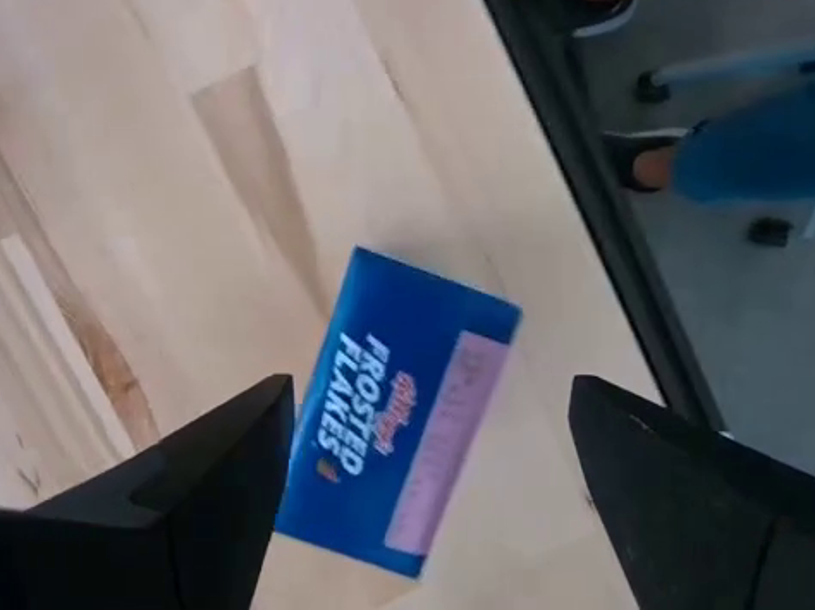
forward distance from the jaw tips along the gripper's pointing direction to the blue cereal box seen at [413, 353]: 2.2 centimetres
